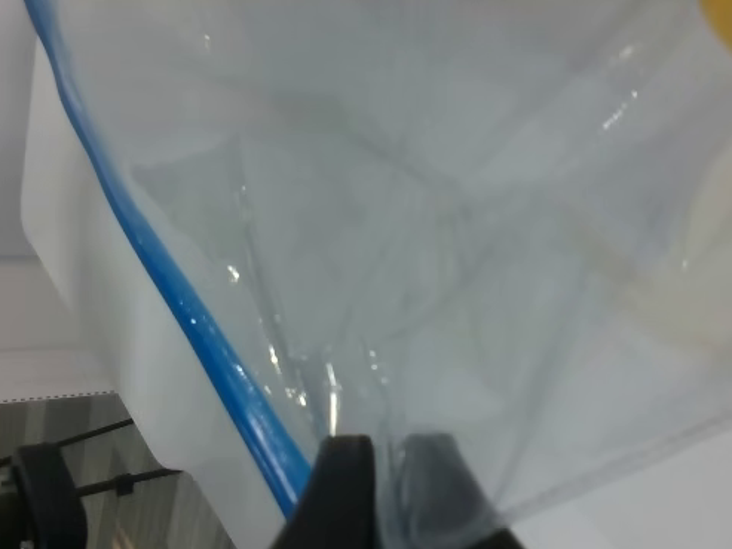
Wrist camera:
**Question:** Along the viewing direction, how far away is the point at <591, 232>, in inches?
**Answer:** 11.4 inches.

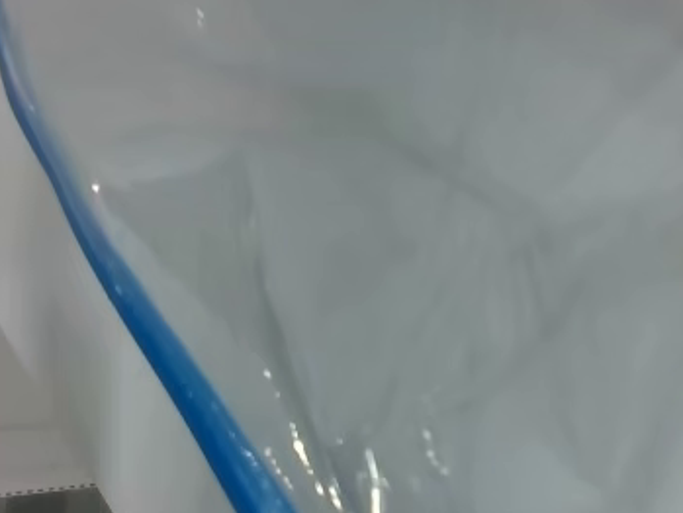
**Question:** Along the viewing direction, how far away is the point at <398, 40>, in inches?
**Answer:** 15.7 inches.

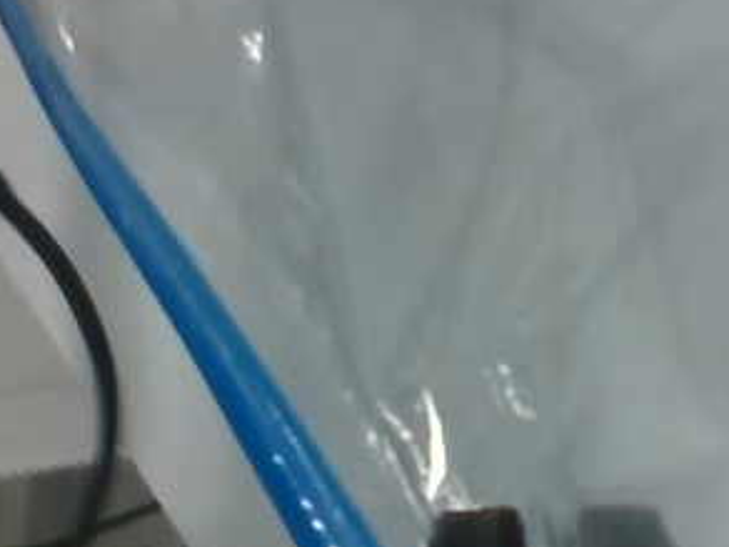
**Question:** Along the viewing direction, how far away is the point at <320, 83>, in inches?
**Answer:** 17.4 inches.

